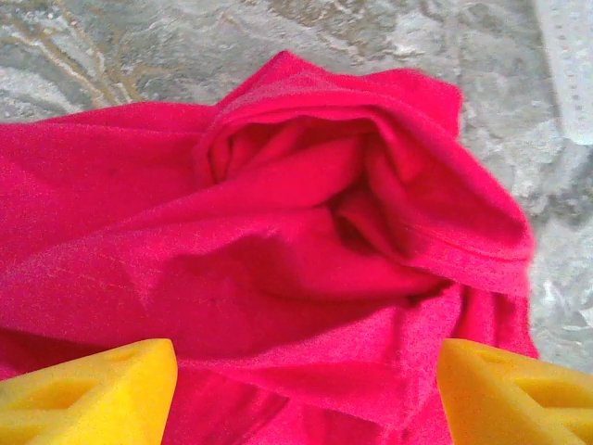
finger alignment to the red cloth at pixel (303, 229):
0.1 centimeters left; 1.8 centimeters up.
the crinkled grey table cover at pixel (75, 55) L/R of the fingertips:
Left.
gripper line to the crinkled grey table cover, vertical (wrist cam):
7.0 centimeters up.
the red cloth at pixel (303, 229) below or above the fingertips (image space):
Above.
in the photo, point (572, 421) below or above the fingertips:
Below.
